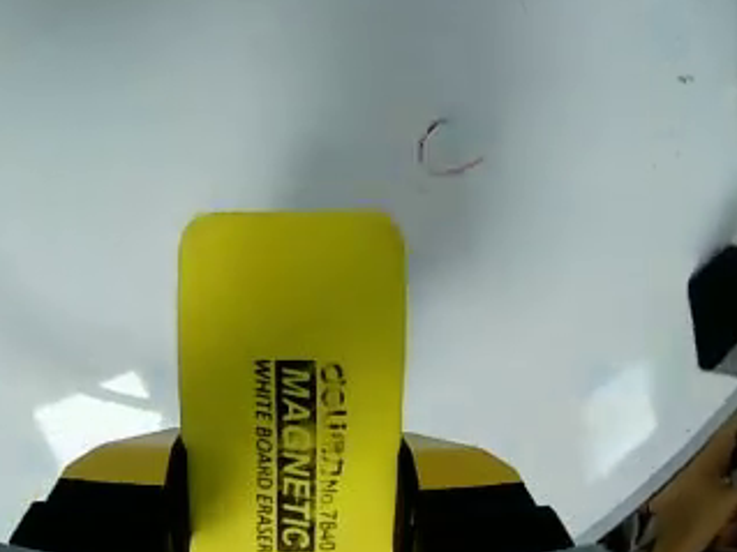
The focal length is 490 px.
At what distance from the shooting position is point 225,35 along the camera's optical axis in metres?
0.204

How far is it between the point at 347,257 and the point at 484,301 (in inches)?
6.26

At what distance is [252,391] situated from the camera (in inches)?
3.52

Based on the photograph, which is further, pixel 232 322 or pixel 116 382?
pixel 116 382

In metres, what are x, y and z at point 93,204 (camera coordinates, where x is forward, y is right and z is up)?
(0.191, -0.122, 0.030)

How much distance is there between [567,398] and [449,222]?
0.408 feet

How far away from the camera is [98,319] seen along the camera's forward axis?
0.193m

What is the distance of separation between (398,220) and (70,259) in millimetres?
153

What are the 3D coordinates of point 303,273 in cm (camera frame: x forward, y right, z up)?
(9.3, -1.2, 0.0)

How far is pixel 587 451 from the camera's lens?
0.265m

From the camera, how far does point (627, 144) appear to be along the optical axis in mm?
267

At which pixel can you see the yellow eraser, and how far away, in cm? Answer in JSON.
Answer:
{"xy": [292, 354], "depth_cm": 9.1}

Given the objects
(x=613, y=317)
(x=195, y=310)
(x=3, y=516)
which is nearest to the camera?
(x=195, y=310)

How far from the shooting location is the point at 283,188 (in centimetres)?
21.3

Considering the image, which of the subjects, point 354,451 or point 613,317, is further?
point 613,317

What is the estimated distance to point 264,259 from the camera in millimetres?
92

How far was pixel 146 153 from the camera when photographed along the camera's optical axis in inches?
7.74

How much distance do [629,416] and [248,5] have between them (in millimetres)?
326
